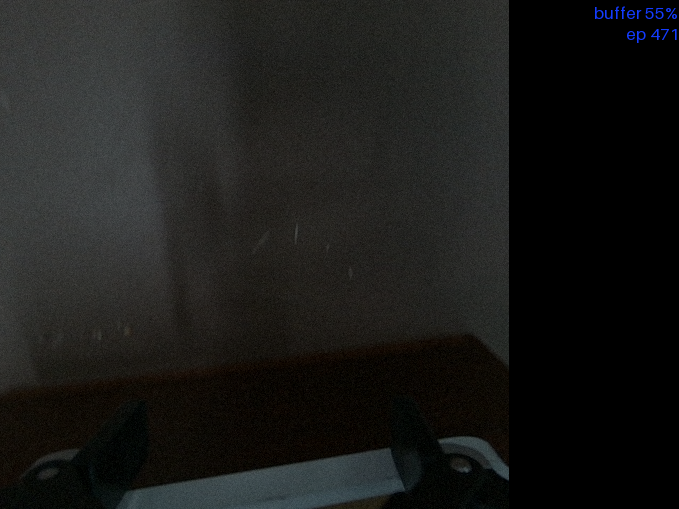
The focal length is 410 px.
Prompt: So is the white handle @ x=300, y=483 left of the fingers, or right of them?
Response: Right

